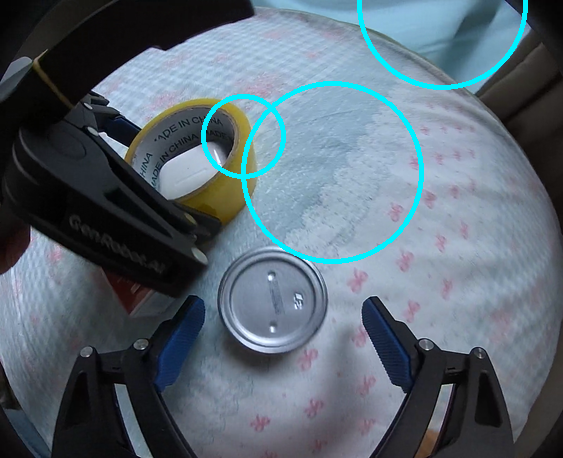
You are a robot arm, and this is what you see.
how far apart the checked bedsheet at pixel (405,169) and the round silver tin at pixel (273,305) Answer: about 6.0 inches
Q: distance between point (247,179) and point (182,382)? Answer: about 5.7 inches
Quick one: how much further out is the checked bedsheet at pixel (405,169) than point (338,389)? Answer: about 1.6 inches
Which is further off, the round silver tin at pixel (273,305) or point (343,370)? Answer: point (343,370)
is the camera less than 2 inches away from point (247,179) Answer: no
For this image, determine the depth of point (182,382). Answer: about 4.5 inches
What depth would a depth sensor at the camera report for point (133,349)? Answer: about 2.5 inches
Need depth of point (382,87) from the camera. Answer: about 7.3 inches
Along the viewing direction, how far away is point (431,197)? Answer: about 5.9 inches
